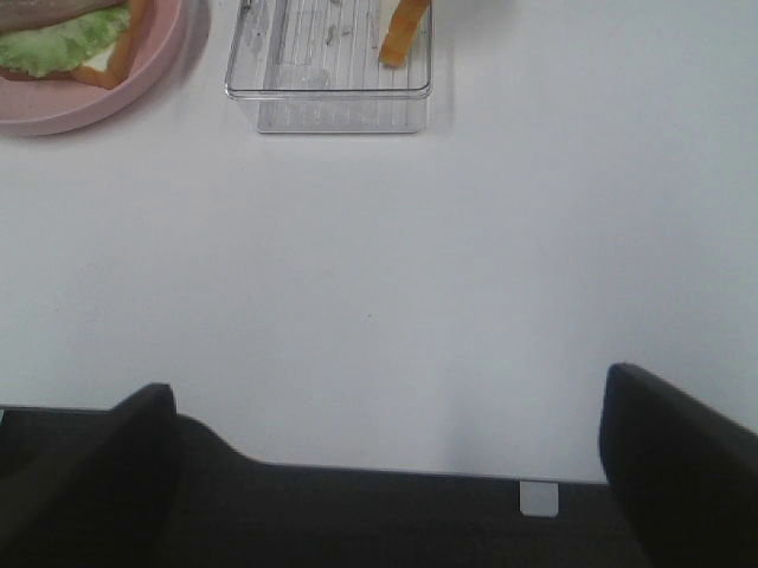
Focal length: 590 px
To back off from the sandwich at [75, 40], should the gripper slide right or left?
Right.
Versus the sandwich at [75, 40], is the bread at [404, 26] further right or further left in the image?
Right.
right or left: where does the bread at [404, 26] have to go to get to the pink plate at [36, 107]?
Left.
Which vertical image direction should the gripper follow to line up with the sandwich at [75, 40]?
Up.
